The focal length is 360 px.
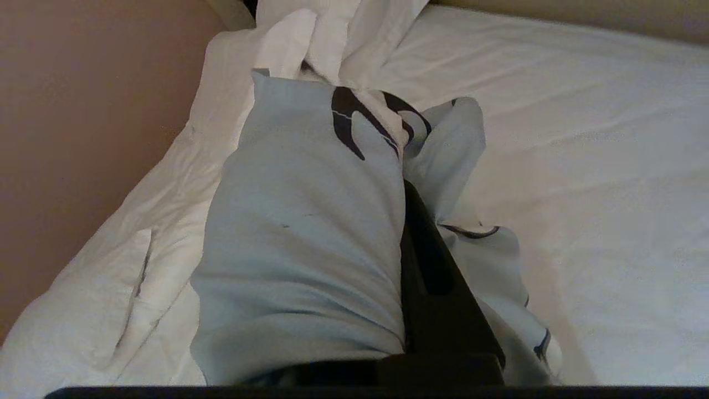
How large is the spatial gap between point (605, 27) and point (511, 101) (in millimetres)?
223

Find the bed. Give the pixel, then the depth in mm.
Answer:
[582, 138], 576 mm

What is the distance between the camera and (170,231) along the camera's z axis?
117.4cm

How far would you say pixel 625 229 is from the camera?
0.488m

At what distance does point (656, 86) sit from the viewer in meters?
0.550

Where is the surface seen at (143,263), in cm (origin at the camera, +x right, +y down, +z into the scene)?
(-69.3, 20.3, 115.3)

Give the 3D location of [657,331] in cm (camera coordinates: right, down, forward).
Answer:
(36.4, 15.6, 42.2)

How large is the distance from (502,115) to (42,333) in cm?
145.1

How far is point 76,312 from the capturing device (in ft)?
3.484

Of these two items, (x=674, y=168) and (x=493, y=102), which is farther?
(x=493, y=102)

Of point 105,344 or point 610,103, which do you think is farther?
point 105,344

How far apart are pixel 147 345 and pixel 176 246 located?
0.317 meters

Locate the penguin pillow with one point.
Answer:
[309, 233]

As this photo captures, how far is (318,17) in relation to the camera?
3.022 feet

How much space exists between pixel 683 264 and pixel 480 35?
66.1 centimetres

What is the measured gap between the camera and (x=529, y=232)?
573 mm

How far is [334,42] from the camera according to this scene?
0.917m

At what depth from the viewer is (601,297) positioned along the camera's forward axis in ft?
1.547

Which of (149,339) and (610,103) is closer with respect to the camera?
(610,103)
